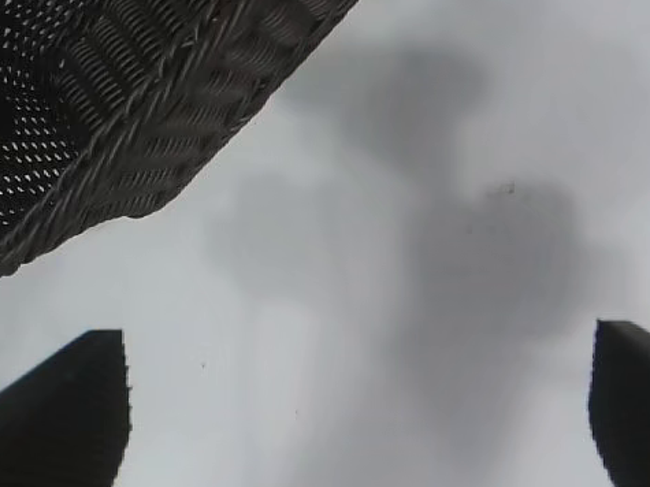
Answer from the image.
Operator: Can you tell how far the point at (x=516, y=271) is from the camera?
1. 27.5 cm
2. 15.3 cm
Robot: 1
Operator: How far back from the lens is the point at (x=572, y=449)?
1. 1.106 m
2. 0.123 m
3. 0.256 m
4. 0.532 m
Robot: 3
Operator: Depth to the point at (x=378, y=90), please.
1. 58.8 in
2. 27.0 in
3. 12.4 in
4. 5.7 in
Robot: 3
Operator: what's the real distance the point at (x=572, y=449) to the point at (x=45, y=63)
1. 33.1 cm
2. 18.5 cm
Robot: 1
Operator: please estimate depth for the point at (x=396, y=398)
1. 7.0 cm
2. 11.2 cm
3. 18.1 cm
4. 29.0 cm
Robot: 4
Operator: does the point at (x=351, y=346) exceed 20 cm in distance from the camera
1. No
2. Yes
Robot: 2
